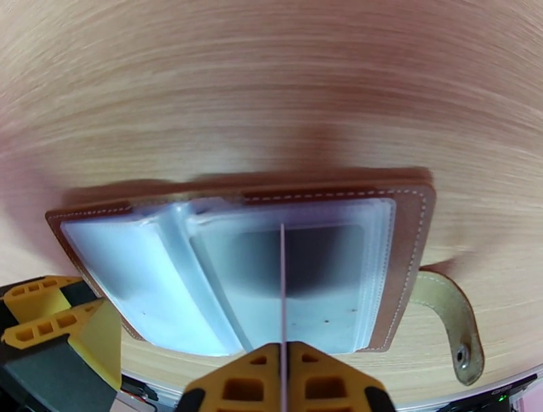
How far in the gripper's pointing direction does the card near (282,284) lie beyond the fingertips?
1.5 cm
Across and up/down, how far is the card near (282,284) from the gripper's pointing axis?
left by 0.2 cm and up by 2.0 cm
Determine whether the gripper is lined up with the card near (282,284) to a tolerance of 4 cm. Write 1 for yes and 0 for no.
1
